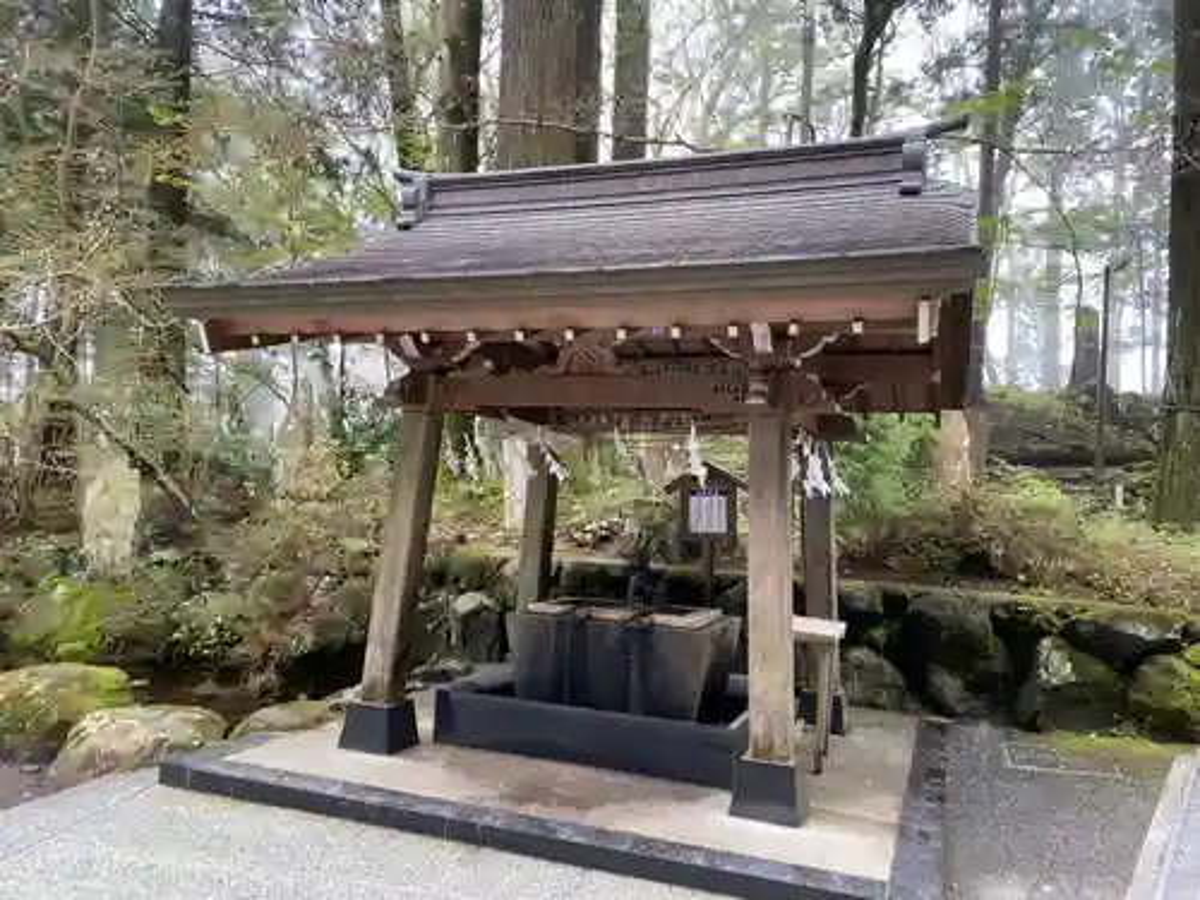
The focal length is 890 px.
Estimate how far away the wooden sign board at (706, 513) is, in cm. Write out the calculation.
Opposite edges: (684, 513), (734, 513)
Physical span ~ 26.6 cm
Span in the image = 734 - 684 = 50 px
Distance from the camera = focal length * physical span / span in the image = 890 * 26.6 / 50 = 473.5 cm
